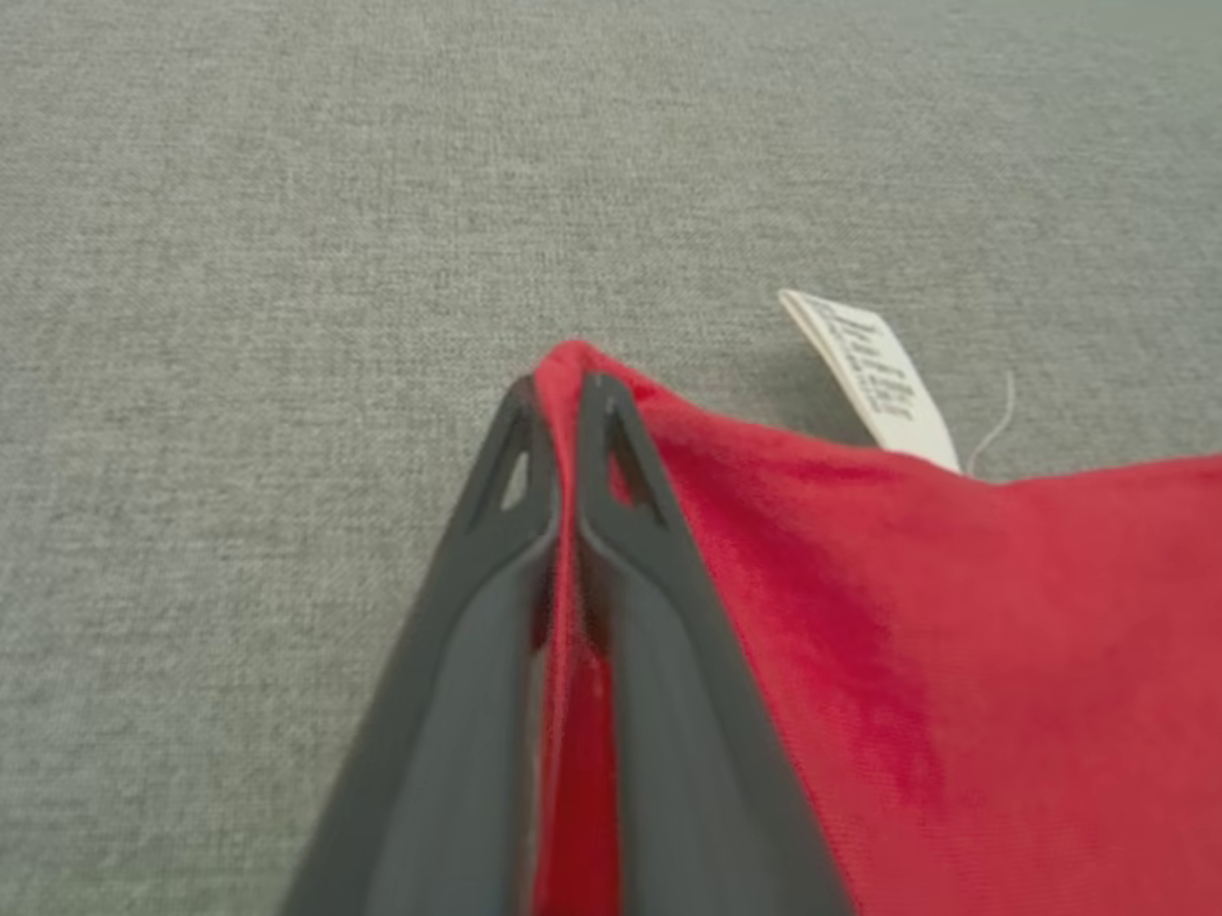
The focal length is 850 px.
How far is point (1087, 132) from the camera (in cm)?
20.1
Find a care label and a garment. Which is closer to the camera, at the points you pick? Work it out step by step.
Care label: pixel (871, 372), depth ≈ 13.3 cm
Garment: pixel (1167, 715), depth ≈ 10.7 cm
Compare the depths: 10.7 < 13.3
Closer to the camera: garment
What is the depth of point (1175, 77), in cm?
22.6
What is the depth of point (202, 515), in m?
0.115
